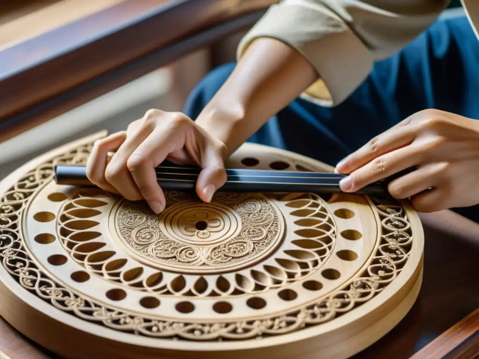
**Question:** So how long's the carved central medallion seen at (200,231)? A rough figure will do.
**Answer:** 170 millimetres

